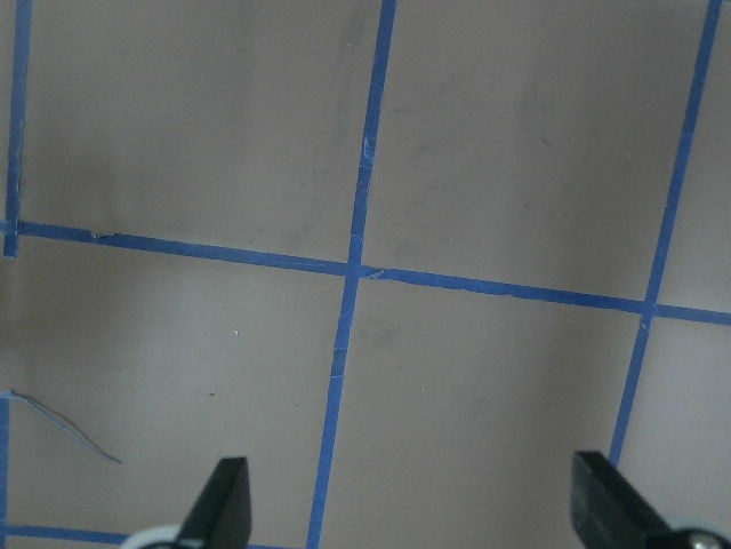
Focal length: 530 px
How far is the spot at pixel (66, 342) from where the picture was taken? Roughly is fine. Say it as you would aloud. Three hundred ninety-three millimetres
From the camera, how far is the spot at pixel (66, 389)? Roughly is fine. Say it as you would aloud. Three hundred ninety-eight millimetres
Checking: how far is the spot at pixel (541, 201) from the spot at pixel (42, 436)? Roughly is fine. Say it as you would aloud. Four hundred nineteen millimetres
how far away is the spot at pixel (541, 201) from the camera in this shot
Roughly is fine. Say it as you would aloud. Four hundred one millimetres
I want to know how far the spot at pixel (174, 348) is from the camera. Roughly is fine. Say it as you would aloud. Three hundred ninety-nine millimetres
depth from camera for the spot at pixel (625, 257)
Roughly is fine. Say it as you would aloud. Four hundred thirteen millimetres
